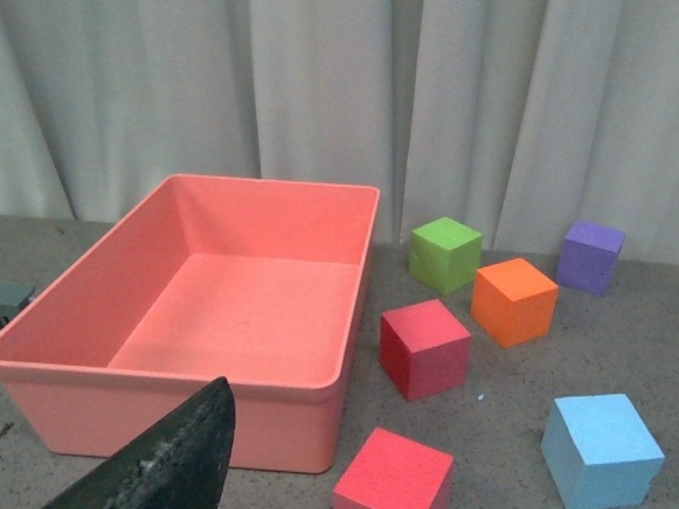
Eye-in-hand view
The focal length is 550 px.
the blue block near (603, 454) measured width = 0.084 meters
